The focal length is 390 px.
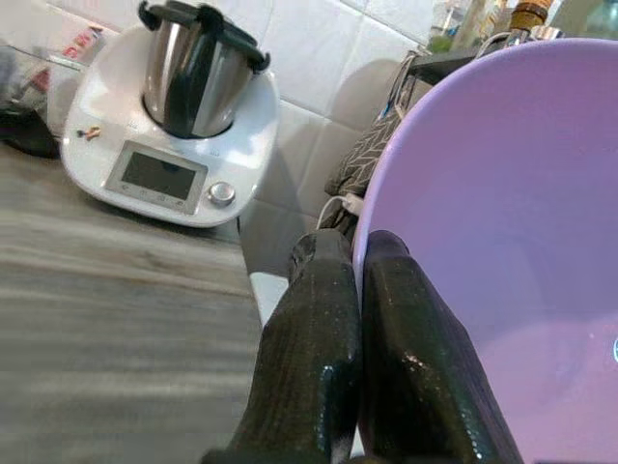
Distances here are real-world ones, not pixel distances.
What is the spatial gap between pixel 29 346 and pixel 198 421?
0.418 feet

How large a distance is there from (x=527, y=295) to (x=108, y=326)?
0.31 metres

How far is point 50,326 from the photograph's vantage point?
11.47 inches

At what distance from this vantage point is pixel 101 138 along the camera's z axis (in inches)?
21.88

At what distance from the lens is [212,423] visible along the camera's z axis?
0.26 meters

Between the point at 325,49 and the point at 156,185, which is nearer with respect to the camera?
the point at 156,185

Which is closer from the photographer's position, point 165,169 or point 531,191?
point 531,191

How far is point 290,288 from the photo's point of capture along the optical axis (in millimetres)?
71

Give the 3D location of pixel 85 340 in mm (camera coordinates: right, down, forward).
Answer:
(-168, 87, 290)

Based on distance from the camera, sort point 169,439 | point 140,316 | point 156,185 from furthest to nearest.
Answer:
point 156,185 > point 140,316 > point 169,439

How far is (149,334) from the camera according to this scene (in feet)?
1.07

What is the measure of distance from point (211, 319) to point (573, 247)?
32.3 centimetres

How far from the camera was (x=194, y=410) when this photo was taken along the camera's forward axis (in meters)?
0.27

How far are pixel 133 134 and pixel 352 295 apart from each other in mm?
594

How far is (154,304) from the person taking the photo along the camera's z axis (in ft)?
1.22

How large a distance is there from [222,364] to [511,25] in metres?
0.72

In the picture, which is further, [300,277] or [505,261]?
[505,261]

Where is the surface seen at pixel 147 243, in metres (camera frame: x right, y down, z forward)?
(-0.208, 0.023, 0.497)

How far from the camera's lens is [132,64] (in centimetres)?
63.3

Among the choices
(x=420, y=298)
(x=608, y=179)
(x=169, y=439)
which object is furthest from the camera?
(x=169, y=439)

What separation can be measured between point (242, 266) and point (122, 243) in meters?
0.16

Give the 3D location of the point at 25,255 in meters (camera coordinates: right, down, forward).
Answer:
(-0.269, 0.029, 0.367)

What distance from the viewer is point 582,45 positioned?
9.8cm
